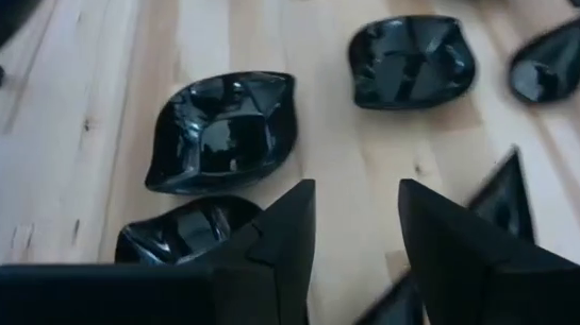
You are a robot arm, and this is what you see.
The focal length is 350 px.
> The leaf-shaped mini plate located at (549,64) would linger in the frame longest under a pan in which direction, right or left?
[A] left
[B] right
[B]
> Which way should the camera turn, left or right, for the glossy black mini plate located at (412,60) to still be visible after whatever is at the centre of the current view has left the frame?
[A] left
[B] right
[B]
